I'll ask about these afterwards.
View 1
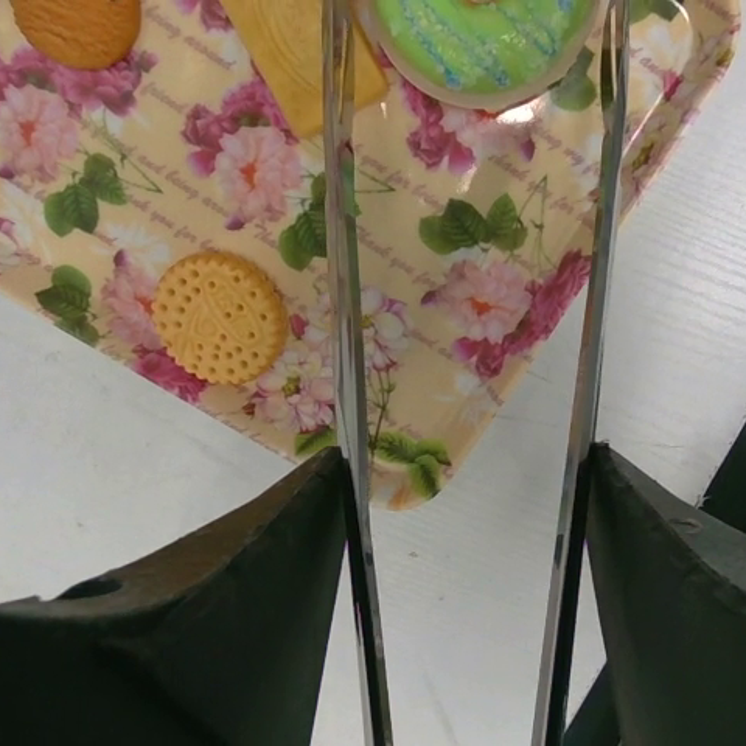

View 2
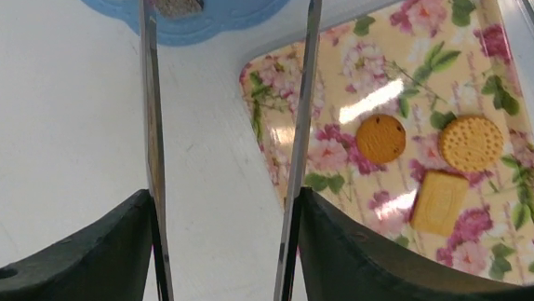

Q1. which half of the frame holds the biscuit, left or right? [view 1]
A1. Left

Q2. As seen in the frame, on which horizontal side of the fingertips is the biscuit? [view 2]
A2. Right

